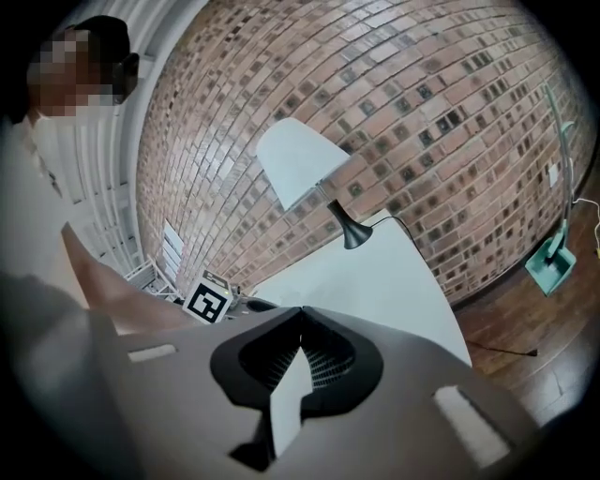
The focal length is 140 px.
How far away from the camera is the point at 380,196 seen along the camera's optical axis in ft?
1.40

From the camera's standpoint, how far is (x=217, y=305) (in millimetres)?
190

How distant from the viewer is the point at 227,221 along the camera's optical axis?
0.70 metres

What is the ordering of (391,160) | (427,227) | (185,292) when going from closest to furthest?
(391,160) → (427,227) → (185,292)

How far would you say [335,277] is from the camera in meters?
0.33

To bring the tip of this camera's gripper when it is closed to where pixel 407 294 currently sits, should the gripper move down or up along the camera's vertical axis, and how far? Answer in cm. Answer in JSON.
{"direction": "down", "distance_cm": 2.5}

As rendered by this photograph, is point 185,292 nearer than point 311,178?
No

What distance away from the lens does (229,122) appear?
17.97 inches

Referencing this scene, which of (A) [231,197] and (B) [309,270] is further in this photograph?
(A) [231,197]

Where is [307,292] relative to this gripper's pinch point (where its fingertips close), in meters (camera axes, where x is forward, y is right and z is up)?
(0.259, 0.025, -0.095)

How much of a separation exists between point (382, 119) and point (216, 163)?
2.260 feet

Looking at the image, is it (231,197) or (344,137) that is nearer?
(344,137)

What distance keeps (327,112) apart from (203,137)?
1.912 feet

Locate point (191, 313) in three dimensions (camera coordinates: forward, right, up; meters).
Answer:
(0.174, -0.170, -0.118)

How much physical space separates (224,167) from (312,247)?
0.54 metres

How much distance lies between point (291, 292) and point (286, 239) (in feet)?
0.85

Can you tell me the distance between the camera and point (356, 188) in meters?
0.44

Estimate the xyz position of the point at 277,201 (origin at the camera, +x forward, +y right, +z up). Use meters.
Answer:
(0.555, -0.089, 0.149)

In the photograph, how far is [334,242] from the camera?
52.2 centimetres

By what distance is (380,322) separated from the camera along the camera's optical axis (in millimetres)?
159

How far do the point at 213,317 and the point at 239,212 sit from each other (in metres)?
0.55

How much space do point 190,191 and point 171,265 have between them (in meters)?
1.30

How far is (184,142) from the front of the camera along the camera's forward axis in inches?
22.14

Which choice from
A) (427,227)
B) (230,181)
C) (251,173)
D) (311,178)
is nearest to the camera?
(311,178)

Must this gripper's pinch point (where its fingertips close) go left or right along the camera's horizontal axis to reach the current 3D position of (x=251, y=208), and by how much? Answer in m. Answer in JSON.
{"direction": "left", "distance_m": 0.211}

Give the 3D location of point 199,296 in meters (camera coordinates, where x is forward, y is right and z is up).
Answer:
(0.183, -0.156, -0.091)

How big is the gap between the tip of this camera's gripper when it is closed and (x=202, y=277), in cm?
17.5
